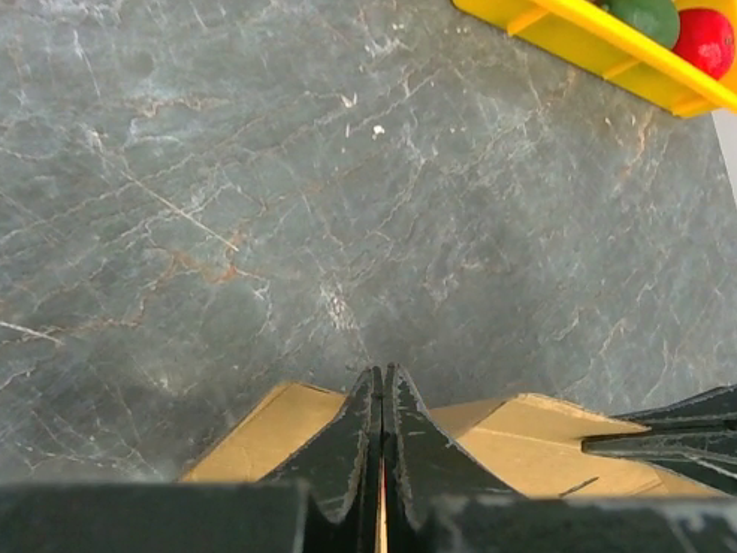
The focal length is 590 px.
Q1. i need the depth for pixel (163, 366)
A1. 264 mm

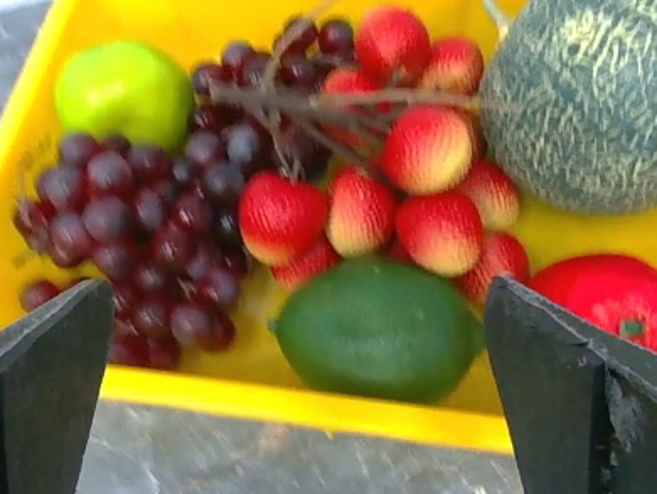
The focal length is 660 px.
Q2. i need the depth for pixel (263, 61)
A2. 340 mm

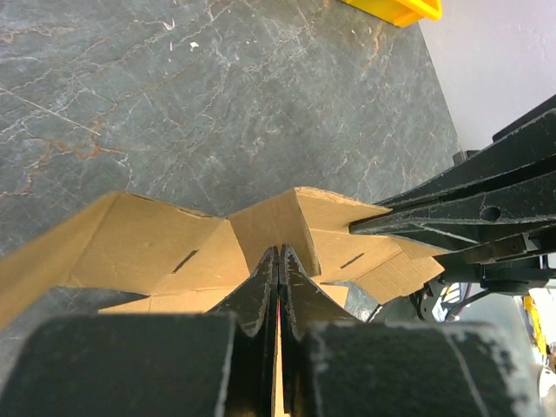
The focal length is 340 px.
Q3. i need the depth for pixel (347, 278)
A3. 379 mm

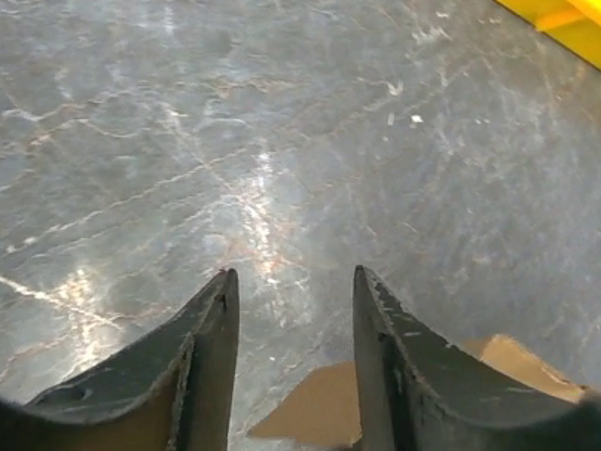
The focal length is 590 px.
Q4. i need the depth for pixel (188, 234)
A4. 250 mm

